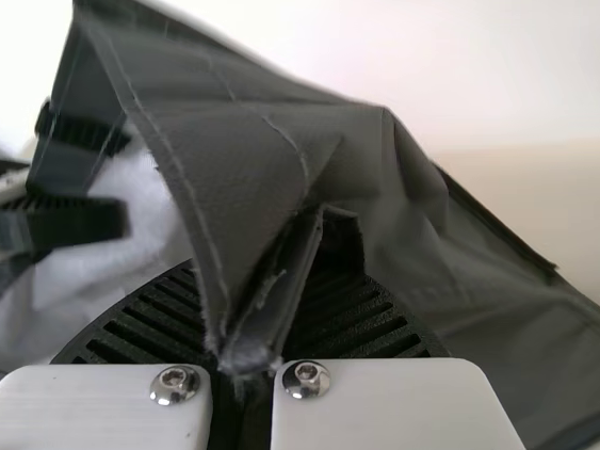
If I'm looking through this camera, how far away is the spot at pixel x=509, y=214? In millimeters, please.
490
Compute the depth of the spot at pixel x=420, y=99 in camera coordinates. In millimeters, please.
553
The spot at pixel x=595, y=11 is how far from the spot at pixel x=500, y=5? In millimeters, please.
78
